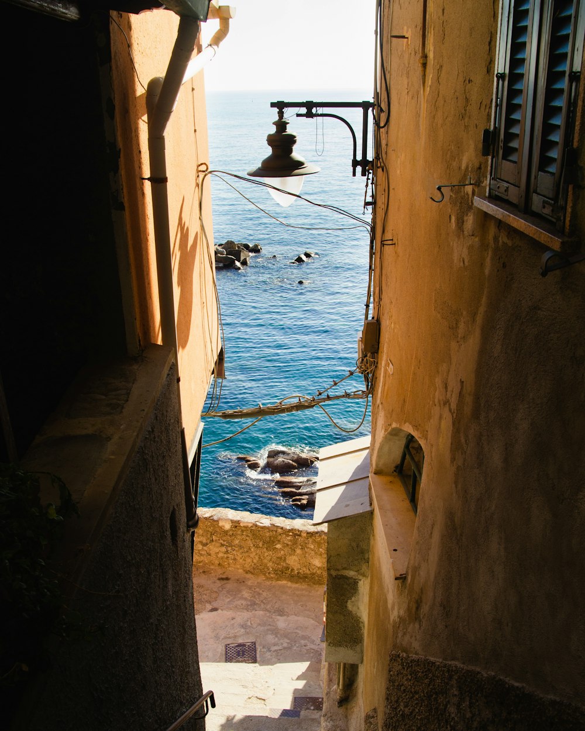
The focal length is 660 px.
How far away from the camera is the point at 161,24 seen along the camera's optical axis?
16.8 ft

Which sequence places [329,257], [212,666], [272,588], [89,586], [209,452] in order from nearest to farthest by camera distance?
[89,586]
[212,666]
[272,588]
[209,452]
[329,257]

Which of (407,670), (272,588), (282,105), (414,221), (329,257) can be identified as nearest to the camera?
(407,670)

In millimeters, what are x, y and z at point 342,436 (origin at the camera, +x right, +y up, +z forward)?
(2015, -2863, 26438)

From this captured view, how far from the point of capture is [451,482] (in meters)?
3.64

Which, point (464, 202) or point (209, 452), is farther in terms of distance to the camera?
point (209, 452)

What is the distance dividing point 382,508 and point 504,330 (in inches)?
141

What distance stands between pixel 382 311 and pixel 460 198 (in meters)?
3.46

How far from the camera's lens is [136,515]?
3.29m

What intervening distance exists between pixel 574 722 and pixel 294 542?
40.8 ft

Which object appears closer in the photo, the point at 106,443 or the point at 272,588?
the point at 106,443

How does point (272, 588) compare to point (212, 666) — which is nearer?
point (212, 666)

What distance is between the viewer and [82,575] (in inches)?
97.2

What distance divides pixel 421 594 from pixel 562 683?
1892mm

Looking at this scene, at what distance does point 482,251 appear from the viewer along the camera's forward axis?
10.5ft

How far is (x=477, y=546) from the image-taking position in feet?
10.3

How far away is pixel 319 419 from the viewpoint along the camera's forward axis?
2808 centimetres

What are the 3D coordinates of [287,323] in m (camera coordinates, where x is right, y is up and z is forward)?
(-0.28, 2.37, 37.12)

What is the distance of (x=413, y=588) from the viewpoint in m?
4.38

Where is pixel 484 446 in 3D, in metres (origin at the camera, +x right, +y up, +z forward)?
(0.90, -0.38, 3.08)

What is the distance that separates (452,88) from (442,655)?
3.16m

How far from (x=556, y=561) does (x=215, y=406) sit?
6596 mm

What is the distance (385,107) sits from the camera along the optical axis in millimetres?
6398
